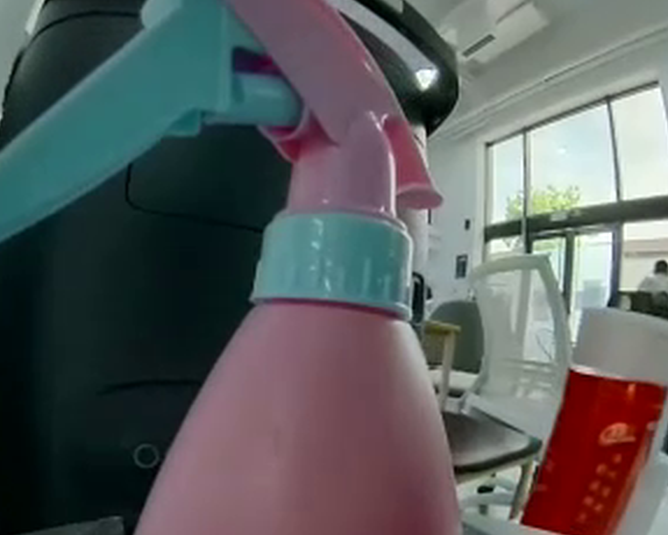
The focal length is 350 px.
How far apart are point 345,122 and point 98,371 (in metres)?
0.24

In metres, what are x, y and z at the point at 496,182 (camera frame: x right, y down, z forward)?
(2.931, -1.602, 6.408)

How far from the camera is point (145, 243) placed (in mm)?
247

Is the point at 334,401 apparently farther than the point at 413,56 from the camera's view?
No

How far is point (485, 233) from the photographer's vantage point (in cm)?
644.9

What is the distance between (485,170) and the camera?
21.125 feet

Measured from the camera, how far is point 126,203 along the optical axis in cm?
24.2

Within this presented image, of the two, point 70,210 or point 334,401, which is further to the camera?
point 70,210

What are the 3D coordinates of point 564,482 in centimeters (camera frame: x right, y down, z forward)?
(13.6, 11.1, 16.0)

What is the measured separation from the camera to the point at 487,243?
639.2 centimetres

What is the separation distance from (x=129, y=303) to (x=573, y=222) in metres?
6.12

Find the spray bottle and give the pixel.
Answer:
(294, 464)

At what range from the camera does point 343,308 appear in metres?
0.08

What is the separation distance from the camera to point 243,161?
0.982 ft

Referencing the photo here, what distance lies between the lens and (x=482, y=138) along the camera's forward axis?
6328 mm

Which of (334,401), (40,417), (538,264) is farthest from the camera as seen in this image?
(538,264)

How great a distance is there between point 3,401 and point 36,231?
0.426 feet

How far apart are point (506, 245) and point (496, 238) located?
0.825 ft
